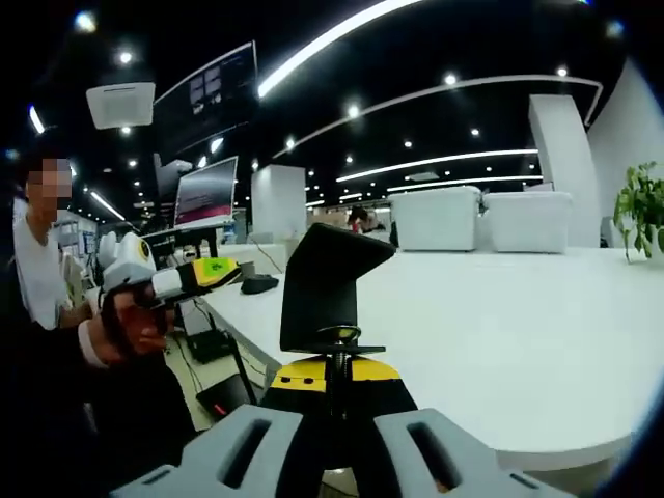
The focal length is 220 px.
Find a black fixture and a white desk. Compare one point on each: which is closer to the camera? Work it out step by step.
Black fixture: pixel (322, 285), depth ≈ 12.7 cm
White desk: pixel (498, 332), depth ≈ 18.7 cm
Comparison: 12.7 < 18.7
Closer to the camera: black fixture
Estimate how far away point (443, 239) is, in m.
0.894
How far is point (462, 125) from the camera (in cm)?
315.0
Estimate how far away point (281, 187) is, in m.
4.828
